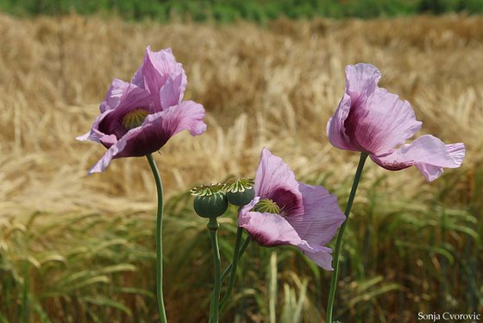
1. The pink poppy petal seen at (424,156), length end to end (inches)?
2.8 in
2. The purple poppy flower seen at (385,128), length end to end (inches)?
4.1 in
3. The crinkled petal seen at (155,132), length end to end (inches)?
3.9 in
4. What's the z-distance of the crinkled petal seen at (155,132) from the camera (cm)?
77.9 cm
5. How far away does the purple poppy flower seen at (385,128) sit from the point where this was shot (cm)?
81.3 cm
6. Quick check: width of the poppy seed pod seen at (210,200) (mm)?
29 mm
